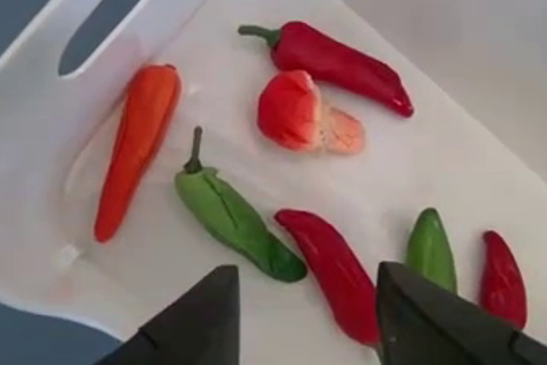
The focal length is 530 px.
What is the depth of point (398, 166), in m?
0.19
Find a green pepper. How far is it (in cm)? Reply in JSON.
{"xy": [234, 221], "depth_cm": 17.3}
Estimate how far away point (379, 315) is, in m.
0.11
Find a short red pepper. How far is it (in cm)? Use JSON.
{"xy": [500, 278], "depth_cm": 19.3}
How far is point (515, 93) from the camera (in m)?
0.18
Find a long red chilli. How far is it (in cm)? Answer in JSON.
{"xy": [328, 62], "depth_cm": 18.2}
